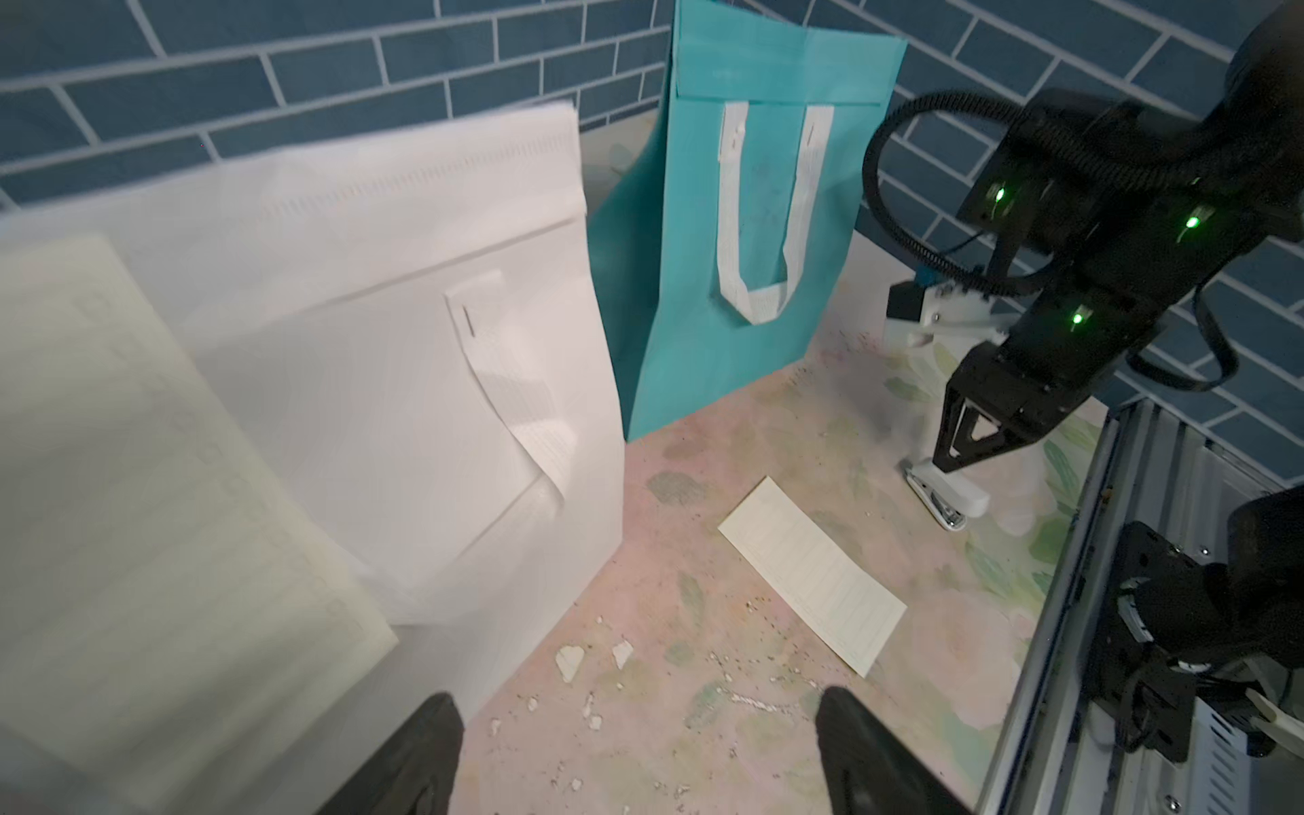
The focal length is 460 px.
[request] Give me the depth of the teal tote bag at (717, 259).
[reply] 12.0 inches
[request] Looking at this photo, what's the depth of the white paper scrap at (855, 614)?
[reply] 13.7 inches
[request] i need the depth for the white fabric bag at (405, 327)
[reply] 5.8 inches
